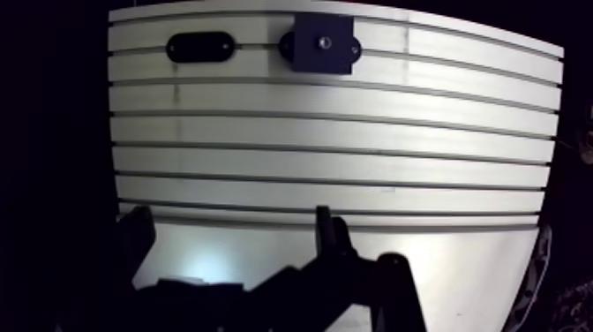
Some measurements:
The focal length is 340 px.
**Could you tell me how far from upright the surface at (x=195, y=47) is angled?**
around 81 degrees

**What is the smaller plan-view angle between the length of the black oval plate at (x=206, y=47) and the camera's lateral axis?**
around 4 degrees

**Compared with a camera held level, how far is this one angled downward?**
around 76 degrees

